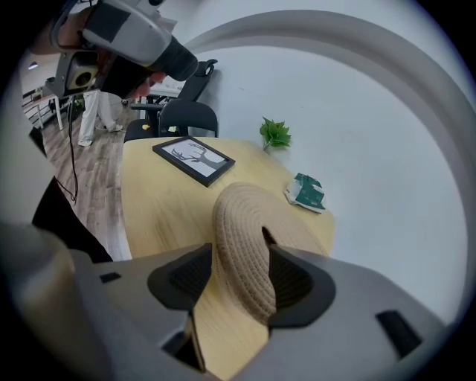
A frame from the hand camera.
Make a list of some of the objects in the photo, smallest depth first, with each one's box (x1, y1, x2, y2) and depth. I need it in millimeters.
1. black framed picture: [152, 136, 235, 187]; 303 mm
2. green and white packet: [284, 173, 325, 213]; 323 mm
3. green plant: [260, 117, 292, 150]; 507 mm
4. black chair: [159, 100, 218, 137]; 650 mm

